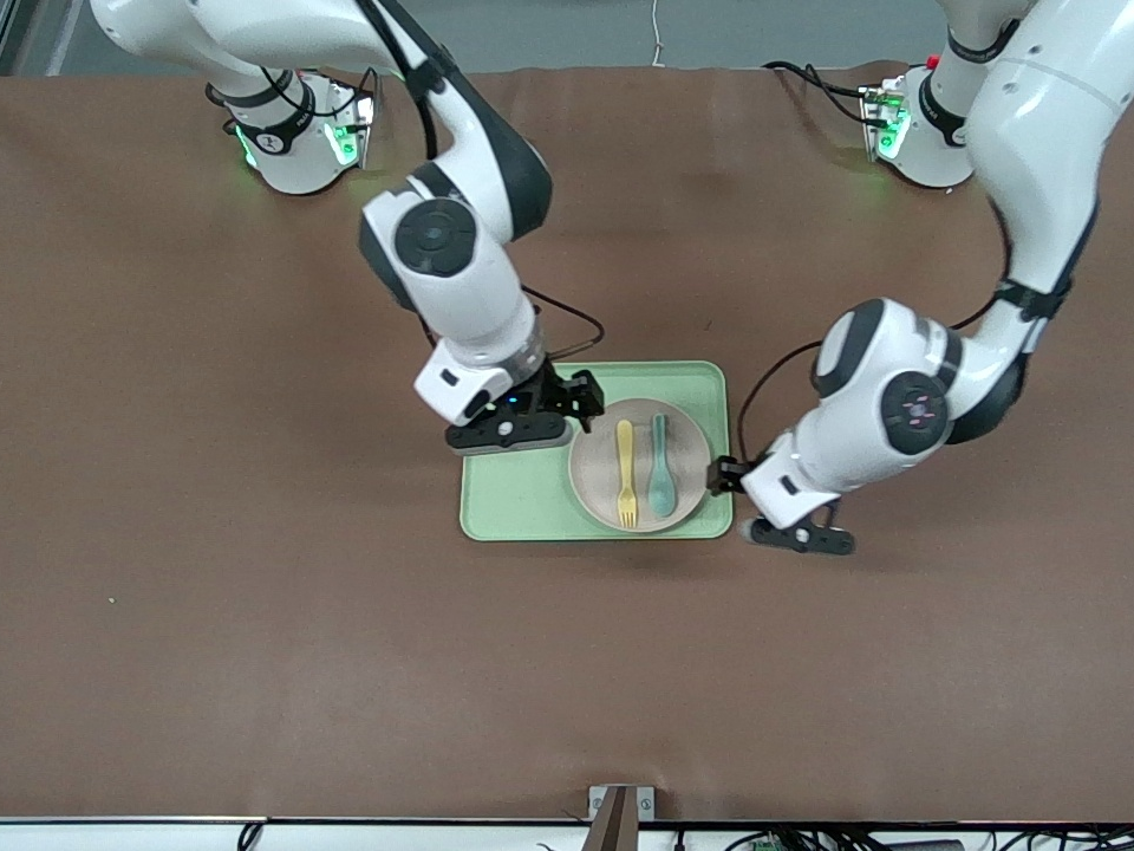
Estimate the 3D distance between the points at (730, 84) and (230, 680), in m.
1.22
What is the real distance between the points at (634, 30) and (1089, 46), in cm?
218.8
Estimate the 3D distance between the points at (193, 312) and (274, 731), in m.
0.66
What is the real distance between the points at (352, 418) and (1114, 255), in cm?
121.3
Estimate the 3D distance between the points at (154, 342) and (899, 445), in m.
1.12
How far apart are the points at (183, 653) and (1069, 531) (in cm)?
122.2
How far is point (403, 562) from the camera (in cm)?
108.5
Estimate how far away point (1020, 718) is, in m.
0.99
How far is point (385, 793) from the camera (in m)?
0.98
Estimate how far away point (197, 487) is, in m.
1.13
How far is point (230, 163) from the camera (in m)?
1.31
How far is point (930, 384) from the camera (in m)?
0.65
